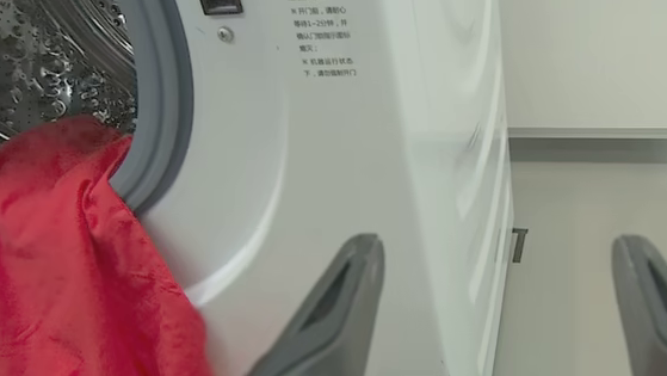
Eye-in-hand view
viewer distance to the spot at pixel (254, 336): 439 mm
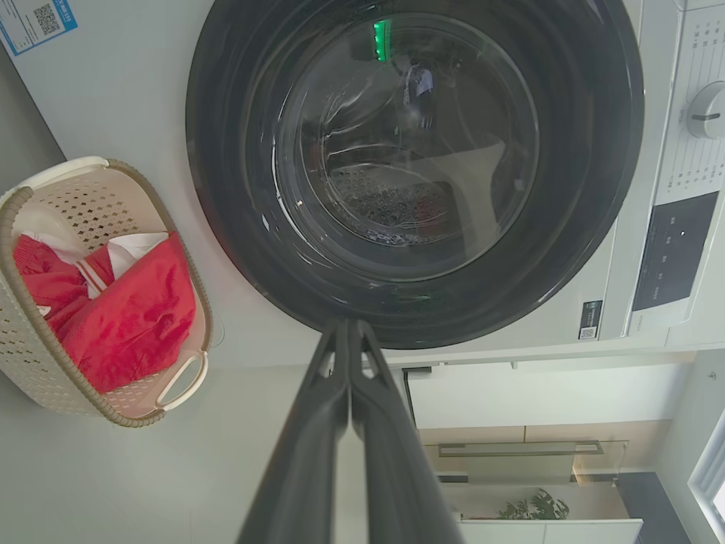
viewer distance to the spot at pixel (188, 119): 363 mm
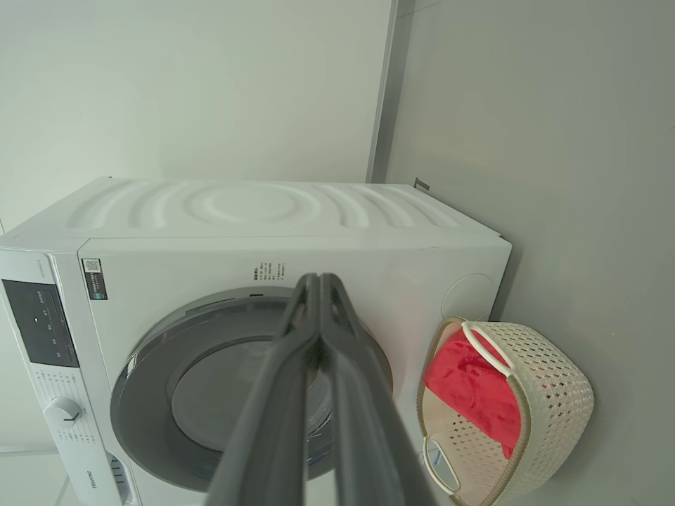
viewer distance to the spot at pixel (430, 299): 564 mm
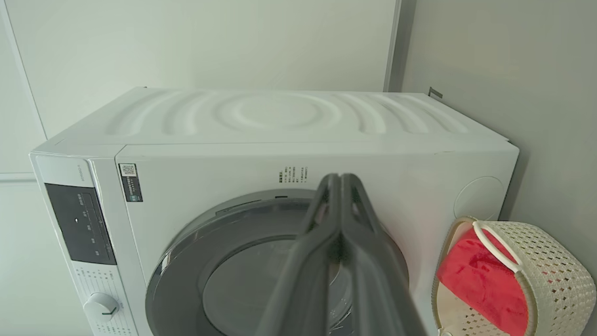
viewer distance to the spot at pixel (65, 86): 1027 mm
